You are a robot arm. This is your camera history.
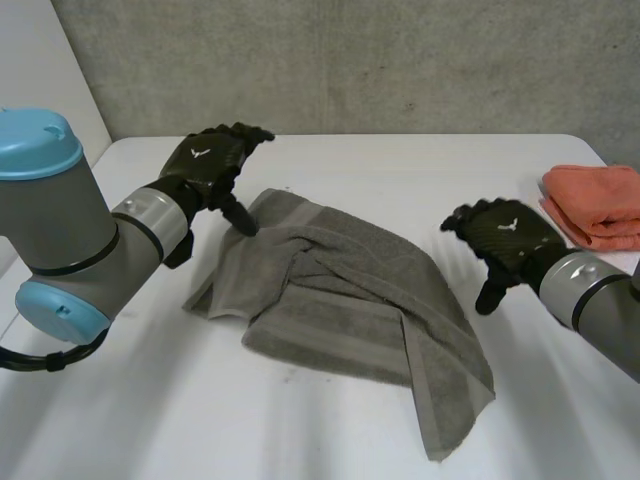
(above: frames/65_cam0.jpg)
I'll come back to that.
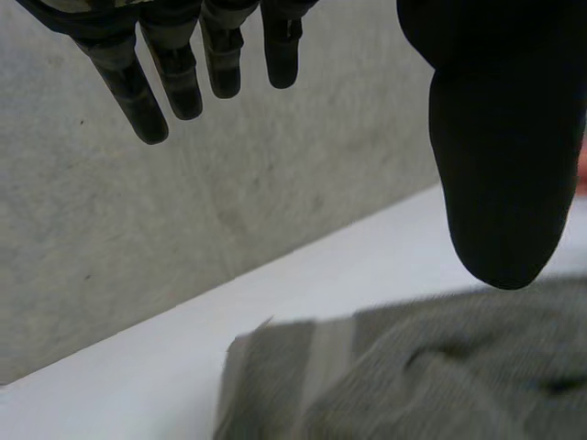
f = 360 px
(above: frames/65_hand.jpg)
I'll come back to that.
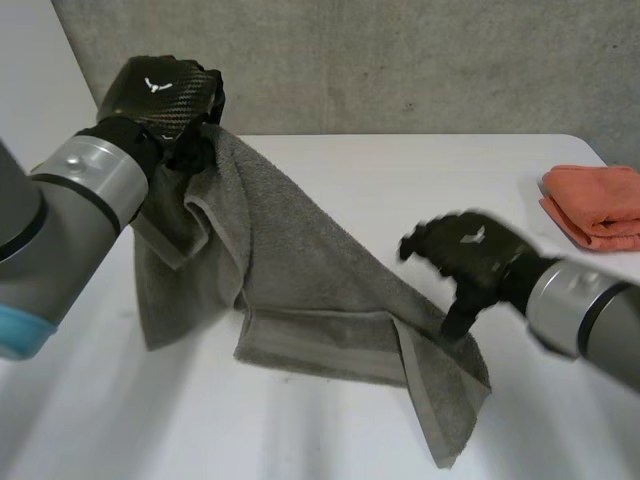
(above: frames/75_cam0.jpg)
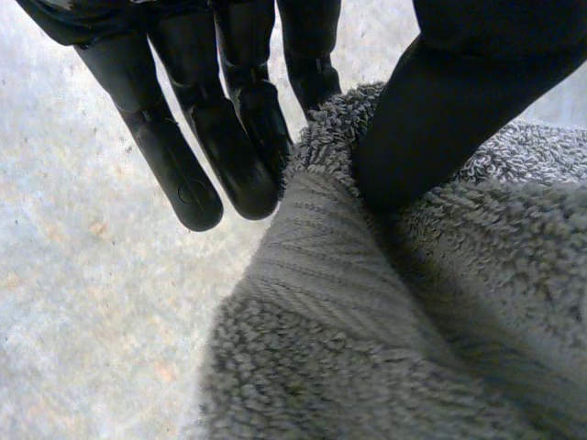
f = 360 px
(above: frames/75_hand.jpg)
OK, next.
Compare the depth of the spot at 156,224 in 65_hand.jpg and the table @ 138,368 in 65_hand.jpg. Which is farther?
The spot at 156,224 in 65_hand.jpg
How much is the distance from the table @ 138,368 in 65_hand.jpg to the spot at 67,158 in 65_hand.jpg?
Around 315 mm
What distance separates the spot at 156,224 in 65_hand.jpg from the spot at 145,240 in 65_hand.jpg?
Around 31 mm
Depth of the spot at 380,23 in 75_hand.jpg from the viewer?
Around 782 mm
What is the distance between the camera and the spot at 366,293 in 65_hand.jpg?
Around 445 mm
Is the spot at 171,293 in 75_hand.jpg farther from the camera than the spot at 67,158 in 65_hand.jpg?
Yes
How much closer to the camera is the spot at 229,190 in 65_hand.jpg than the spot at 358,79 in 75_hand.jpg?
118 mm
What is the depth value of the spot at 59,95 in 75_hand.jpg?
Around 582 mm
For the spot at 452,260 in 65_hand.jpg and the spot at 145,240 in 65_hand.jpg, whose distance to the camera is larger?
The spot at 145,240 in 65_hand.jpg
